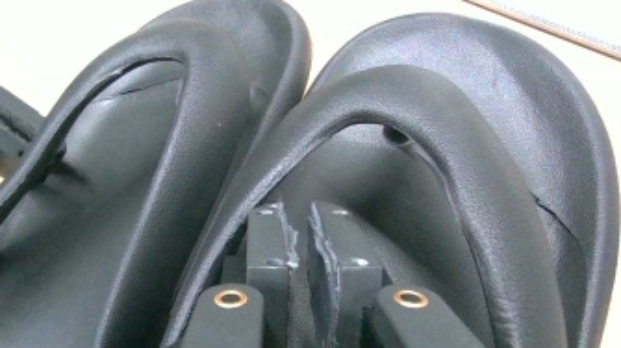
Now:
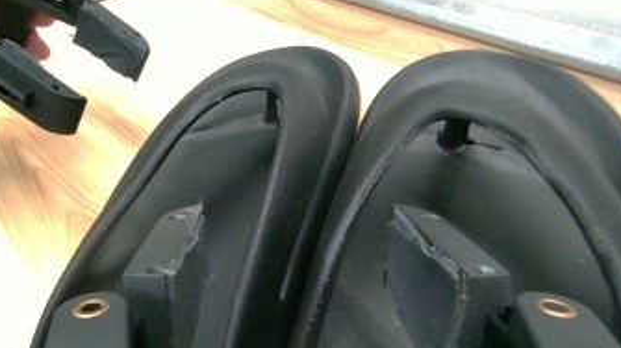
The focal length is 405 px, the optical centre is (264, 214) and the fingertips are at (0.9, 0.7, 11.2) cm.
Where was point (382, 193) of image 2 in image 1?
[306, 188]
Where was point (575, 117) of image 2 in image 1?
[548, 112]
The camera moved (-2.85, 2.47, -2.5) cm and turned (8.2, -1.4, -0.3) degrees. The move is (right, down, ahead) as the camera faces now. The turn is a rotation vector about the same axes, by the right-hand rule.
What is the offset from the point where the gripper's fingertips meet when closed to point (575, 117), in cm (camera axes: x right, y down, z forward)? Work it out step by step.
Same point in image 1: (548, 112)
Lens distortion: small
Without the rotation = (548, 112) rotated by (-8.2, 1.4, 0.3) degrees = (556, 172)
Shift in y = 172 - 117 = 55 px
Pixels from centre = 172 - 214 = -42 px
Depth = (focal length · move down - pixels from centre · move ahead) / shift = (405 · 2.47 - (-42) · (-2.5)) / 55 = (1000.35 - 105) / 55 = 895.35 / 55 = 16.3 cm
Right of the camera ≈ 12.7 cm
Down from the camera ≈ -4.0 cm
From the fingertips = (right, down, depth) - fingertips = (12.7, -4.0, 16.3) - (0.9, 0.7, 11.2) = (11.8, -4.7, 5.1) cm
Is that point where the fingertips would close? no
